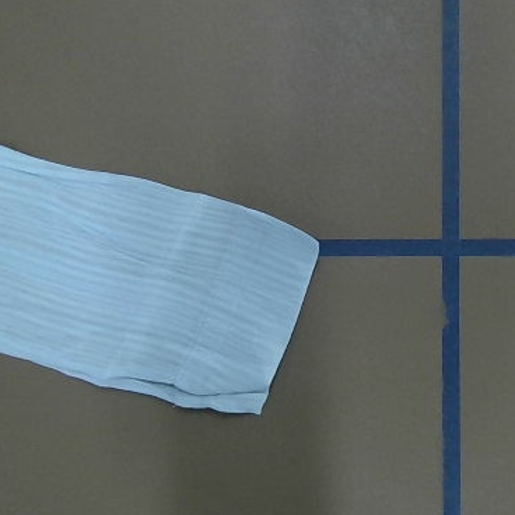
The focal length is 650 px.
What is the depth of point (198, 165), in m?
0.38
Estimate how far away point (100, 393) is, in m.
0.38
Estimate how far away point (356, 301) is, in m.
0.37
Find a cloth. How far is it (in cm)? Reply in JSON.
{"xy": [115, 280], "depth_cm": 37.7}
